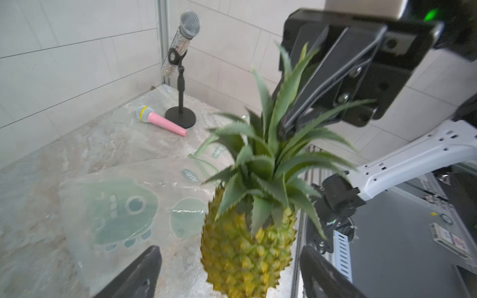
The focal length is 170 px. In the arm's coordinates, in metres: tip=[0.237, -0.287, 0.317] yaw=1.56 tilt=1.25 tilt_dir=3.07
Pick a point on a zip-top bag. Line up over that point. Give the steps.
Zip-top bag: pixel (108, 204)
Spot straight below the gripper: (212, 283)
Gap right in the picture ≈ -0.234 m
Gap up in the picture ≈ 0.164 m
Picture right, in the arm's axes = (cos(yaw), sin(yaw)) = (cos(1.56), sin(1.56)) = (0.011, 1.000)
Picture up, in the arm's axes = (-sin(yaw), cos(yaw)) = (-1.000, 0.011)
Move = gap right × picture right + gap up × picture up = -0.234 × (0.011, 1.000) + 0.164 × (-1.000, 0.011) = (-0.167, -0.232) m
Goal = tip + move = (0.237, -0.287) + (-0.167, -0.232) = (0.070, -0.519) m
Distance to move = √((-0.167)² + (-0.232)²) = 0.286 m
Lined up before moving (within 0.02 m)? 0.286 ≥ 0.02, so no
